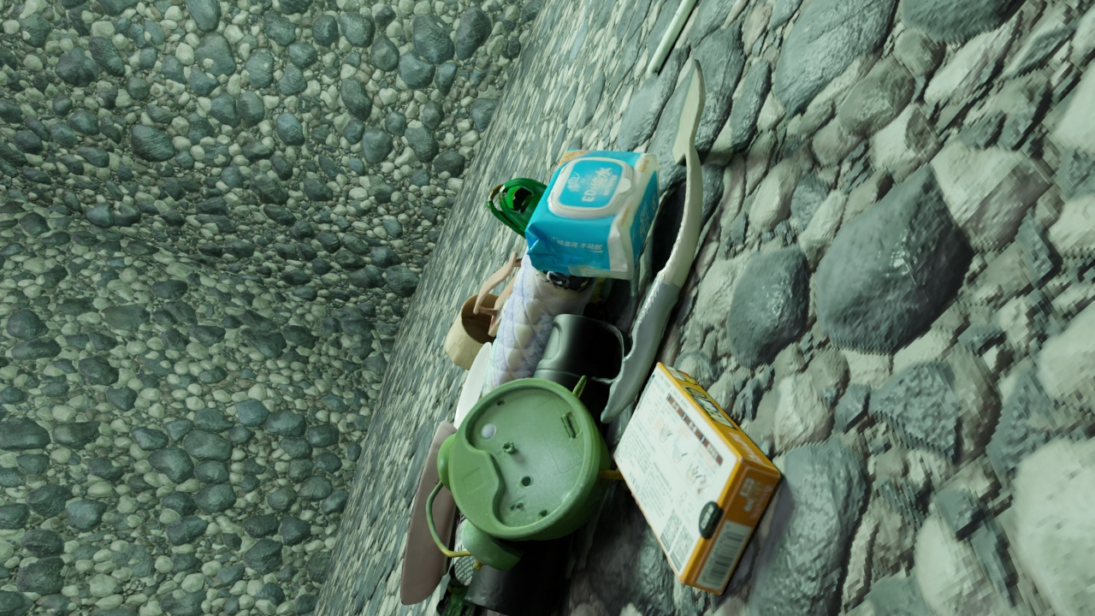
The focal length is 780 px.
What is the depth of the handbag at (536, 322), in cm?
78.1
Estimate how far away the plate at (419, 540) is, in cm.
83.4
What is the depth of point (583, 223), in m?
0.647
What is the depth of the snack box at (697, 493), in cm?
46.5
